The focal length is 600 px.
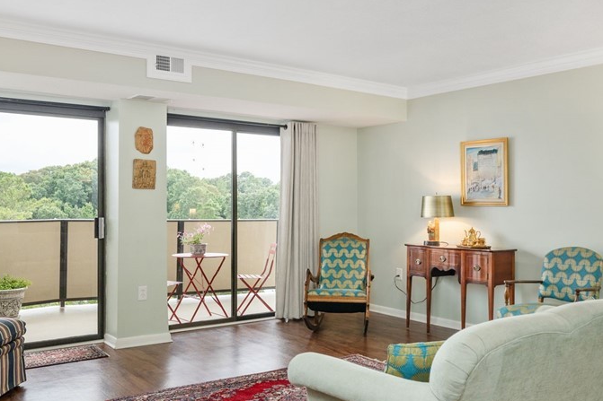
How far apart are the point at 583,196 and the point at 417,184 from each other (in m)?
1.89

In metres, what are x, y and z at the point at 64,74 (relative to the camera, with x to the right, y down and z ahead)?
(-1.80, -0.95, 4.65)

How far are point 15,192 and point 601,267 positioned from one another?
490cm

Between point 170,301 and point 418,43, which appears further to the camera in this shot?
point 170,301

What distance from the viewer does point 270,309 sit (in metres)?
6.78

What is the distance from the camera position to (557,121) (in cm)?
526

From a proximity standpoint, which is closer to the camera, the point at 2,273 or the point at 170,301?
the point at 2,273

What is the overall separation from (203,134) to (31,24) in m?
2.19

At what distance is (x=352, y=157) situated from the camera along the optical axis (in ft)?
24.1

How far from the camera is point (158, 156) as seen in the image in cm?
561

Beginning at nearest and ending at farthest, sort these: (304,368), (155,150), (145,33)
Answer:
(304,368) < (145,33) < (155,150)

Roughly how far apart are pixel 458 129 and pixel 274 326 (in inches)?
111

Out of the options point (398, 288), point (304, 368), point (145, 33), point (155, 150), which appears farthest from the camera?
point (398, 288)

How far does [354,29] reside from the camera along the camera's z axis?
446 centimetres

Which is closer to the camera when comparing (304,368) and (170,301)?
(304,368)

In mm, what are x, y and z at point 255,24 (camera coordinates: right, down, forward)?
(-327, -1264, 4383)

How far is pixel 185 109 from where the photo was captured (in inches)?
235

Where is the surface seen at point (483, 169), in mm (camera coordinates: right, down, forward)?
(1796, -298, 5858)

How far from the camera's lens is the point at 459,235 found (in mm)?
6105

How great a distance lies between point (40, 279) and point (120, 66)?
2022mm

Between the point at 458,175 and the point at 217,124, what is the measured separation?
258cm

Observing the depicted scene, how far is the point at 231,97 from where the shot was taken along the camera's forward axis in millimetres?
5456

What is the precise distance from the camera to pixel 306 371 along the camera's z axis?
235cm
